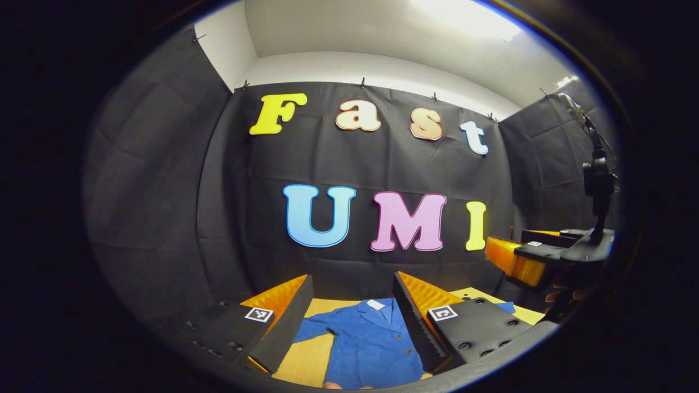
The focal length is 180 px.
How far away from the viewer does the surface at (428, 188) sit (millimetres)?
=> 763mm
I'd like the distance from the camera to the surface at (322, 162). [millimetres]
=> 770mm
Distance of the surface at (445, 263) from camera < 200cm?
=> yes
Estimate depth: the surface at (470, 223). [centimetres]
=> 73.1cm
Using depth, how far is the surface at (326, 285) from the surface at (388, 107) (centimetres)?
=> 104.2cm
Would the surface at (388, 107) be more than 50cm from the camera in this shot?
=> yes
